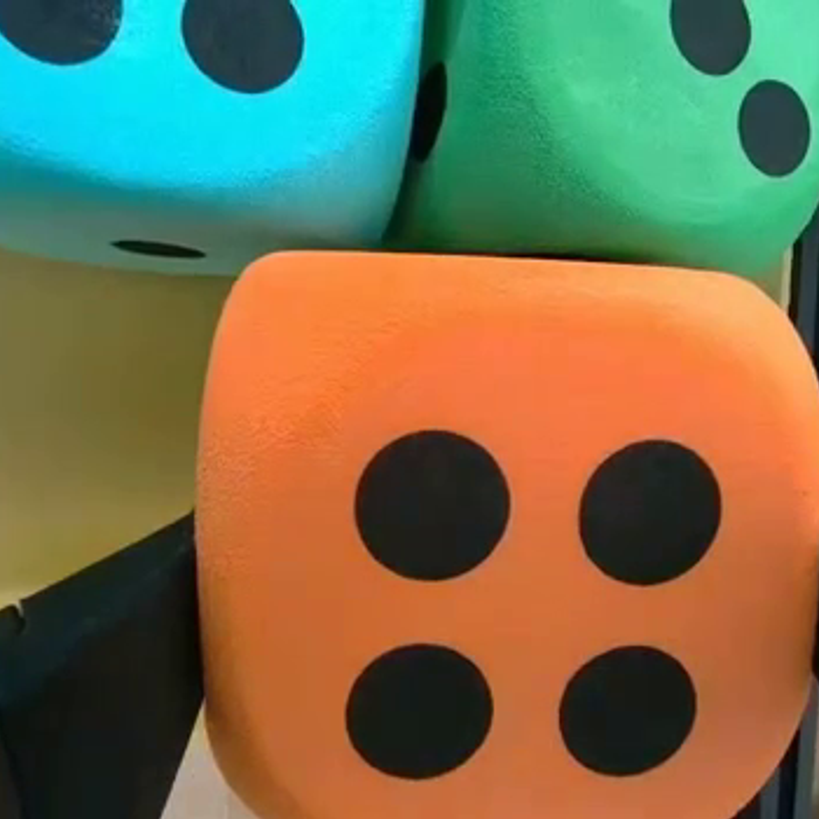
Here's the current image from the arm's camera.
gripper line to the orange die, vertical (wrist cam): 1 cm up.
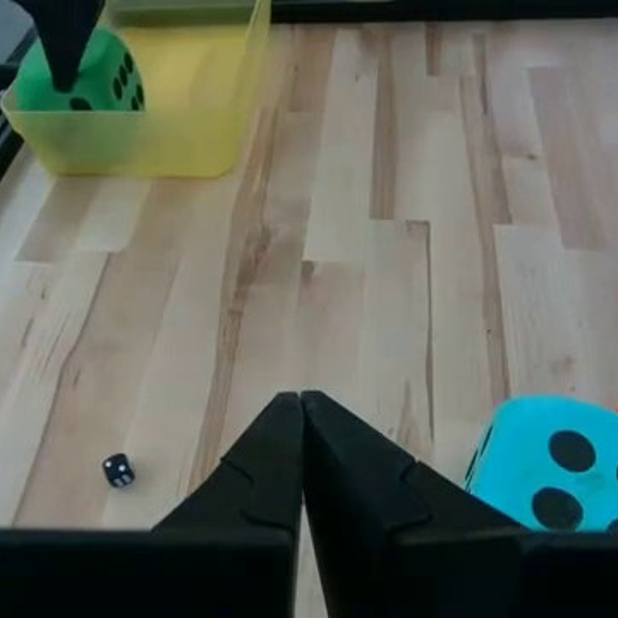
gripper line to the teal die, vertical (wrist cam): 7 cm down.
